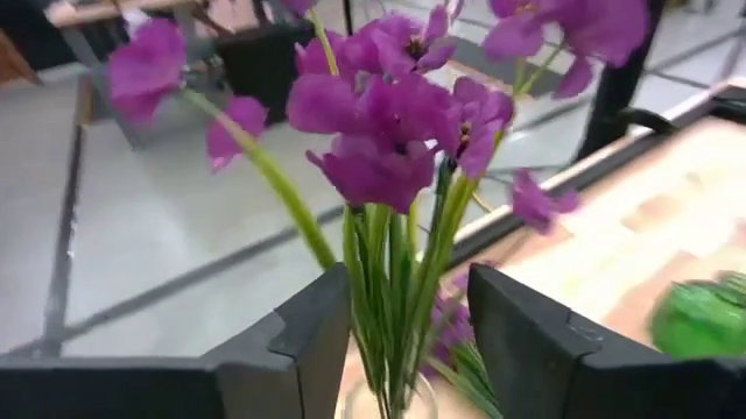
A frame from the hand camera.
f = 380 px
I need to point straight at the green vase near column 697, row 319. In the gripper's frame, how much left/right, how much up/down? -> 9.6 in to the right, 4.9 in down.
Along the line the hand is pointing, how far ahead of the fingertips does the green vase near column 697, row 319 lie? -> 6.1 in.
